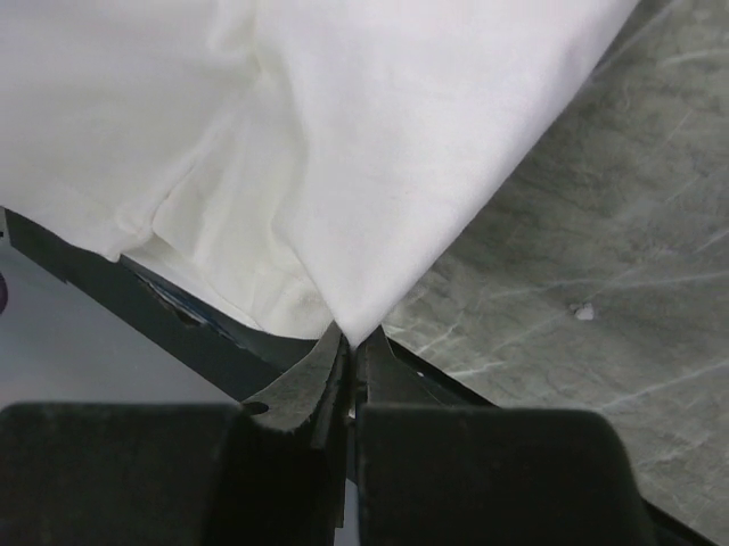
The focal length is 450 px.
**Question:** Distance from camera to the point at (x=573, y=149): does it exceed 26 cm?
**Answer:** no

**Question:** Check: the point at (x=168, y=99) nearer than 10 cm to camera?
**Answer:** no

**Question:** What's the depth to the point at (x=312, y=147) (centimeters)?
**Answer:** I'd estimate 18.2 cm.

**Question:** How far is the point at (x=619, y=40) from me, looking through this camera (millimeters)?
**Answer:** It's roughly 155 mm from the lens.

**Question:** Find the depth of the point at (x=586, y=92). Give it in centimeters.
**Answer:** 16.6 cm or so.

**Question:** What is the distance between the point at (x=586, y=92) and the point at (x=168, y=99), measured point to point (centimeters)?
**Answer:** roughly 18.1 cm

